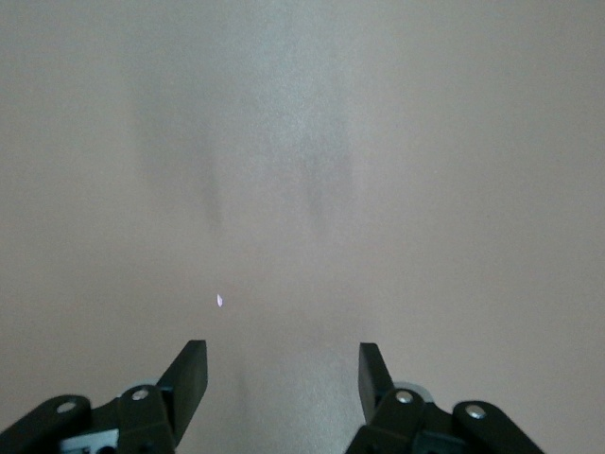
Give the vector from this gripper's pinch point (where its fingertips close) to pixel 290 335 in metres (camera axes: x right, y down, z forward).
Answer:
(0.000, 0.013, 0.101)

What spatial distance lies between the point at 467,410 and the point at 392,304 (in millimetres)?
164

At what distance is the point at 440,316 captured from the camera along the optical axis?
268 mm

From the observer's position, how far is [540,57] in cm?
26.8

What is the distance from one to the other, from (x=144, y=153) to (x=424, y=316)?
0.235m

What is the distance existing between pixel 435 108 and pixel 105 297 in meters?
0.275

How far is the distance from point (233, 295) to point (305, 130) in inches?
5.12

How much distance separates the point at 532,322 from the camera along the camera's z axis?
0.270 meters

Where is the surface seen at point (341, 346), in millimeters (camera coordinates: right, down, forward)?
(26, 84, 267)

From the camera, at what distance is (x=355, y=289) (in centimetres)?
26.7

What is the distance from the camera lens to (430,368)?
10.57 inches

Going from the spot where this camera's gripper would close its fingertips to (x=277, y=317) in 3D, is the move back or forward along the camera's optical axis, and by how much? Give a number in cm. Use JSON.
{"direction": "forward", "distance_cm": 10.1}

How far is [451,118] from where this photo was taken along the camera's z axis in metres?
0.267

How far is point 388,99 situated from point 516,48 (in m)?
0.103

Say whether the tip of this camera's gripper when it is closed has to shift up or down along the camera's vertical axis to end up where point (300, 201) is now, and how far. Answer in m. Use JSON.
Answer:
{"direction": "up", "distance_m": 0.083}

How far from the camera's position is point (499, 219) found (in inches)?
10.58

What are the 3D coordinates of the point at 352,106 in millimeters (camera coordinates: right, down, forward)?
(34, -90, 265)

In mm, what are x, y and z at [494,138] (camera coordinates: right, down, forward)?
(139, -68, 268)

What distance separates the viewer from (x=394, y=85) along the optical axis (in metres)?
0.265

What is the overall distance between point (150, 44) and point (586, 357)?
39.4 cm

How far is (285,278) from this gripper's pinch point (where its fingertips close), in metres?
0.105

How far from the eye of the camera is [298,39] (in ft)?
0.864
